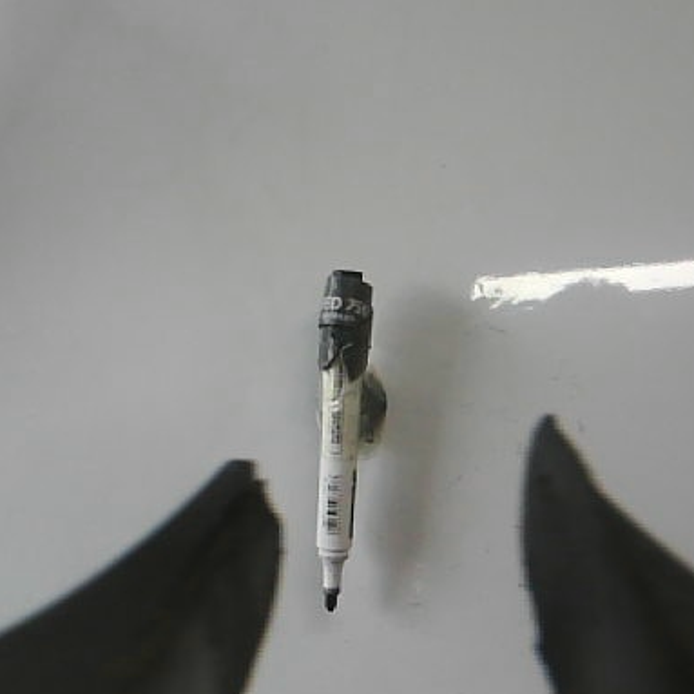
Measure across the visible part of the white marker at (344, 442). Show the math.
Physical size ≈ 11.9 cm
Opposite edges: (343, 564), (346, 271)
Apparent size = √((346 - 343)² + (564 - 271)²) = 293 px
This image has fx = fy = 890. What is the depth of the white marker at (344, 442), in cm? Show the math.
Depth = focal length · physical size / apparent size = 890 · 11.9 / 293 = 36.1 cm
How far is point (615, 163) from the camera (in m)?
0.380
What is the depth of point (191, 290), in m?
0.383
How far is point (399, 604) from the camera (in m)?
0.380
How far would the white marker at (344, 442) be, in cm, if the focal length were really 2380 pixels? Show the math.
Depth = focal length · physical size / apparent size = 2380 · 11.9 / 293 = 96.7 cm
